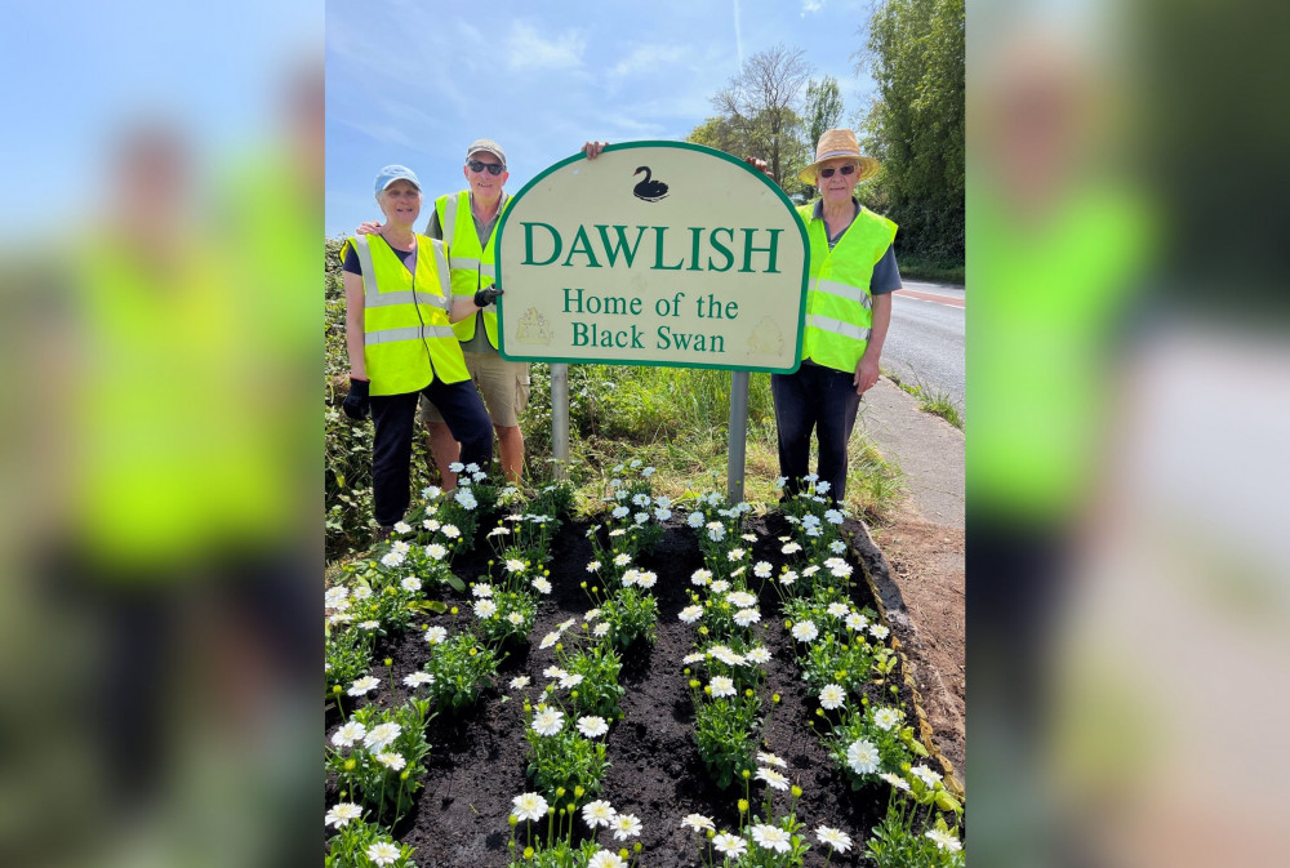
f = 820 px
Query: Please compute the straight-line distance between the green sign border near (663,363) and the elderly man in straw hat near (835,317).
A. 0.29 metres
B. 0.80 metres
C. 1.33 metres
D. 0.48 metres
Result: B.
Query: Let's figure out how wide the green sign border near (663,363) is.
A. 1.32 metres
B. 2.73 metres
C. 1.89 metres
Result: A.
Query: Estimate the actual length of the straw sun hat near (839,150).
A. 0.36 metres
B. 0.70 metres
Result: A.
Query: For the man in beige cap near (477,329) and the straw sun hat near (839,150), which is farther from the camera?
A. the straw sun hat
B. the man in beige cap
Result: B.
Query: Along its longest axis, how long is the man in beige cap near (477,329)?
A. 1.73 metres
B. 0.93 metres
C. 3.19 metres
Result: A.
